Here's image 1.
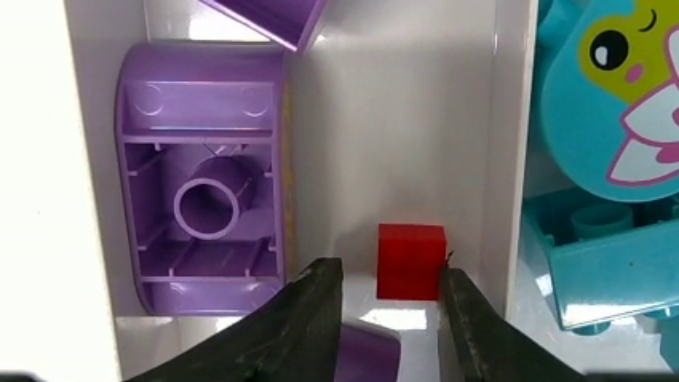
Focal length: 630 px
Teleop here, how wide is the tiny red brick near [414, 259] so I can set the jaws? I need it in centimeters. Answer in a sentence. In reality, the tiny red brick near [414, 259] is 1.7 centimeters wide.
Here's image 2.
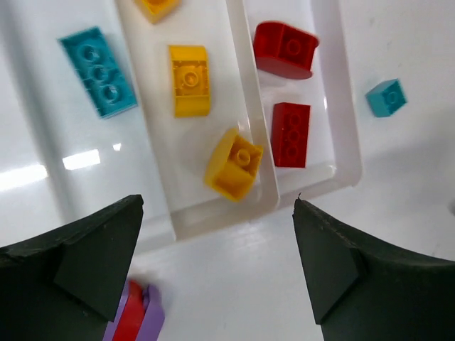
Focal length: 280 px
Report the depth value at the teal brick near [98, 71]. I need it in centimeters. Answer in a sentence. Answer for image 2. The depth at the teal brick near [98, 71] is 21.3 centimeters.
